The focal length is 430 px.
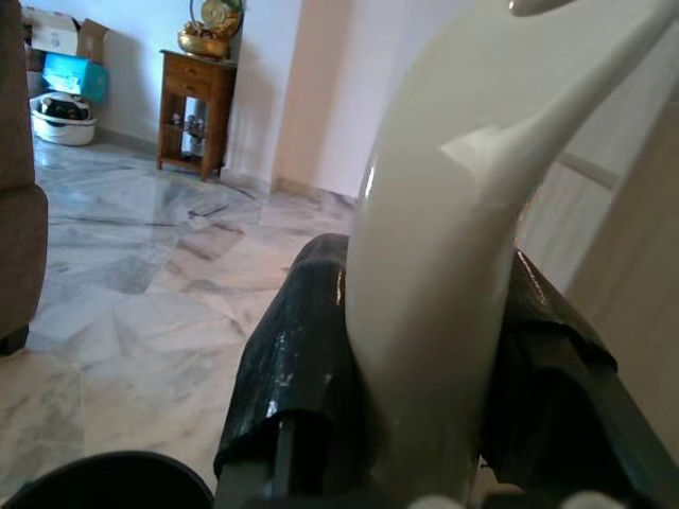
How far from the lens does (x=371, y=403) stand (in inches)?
2.37

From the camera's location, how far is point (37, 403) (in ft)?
3.128

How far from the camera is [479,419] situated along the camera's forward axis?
6.4 cm

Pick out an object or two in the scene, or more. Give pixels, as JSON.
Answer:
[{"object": "white dustpan handle", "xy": [447, 244]}]

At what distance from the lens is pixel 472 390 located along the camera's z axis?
61 mm

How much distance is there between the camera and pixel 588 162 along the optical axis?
0.856 m

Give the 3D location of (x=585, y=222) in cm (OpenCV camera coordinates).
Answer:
(45.5, -4.8, 80.1)

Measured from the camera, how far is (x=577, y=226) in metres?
0.818

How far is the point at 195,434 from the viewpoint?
966mm

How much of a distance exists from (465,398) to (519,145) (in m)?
0.039

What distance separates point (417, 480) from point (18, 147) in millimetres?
1069

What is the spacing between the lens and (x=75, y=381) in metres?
1.029

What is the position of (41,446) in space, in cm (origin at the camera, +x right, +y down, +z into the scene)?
(-60.0, 40.1, 86.9)
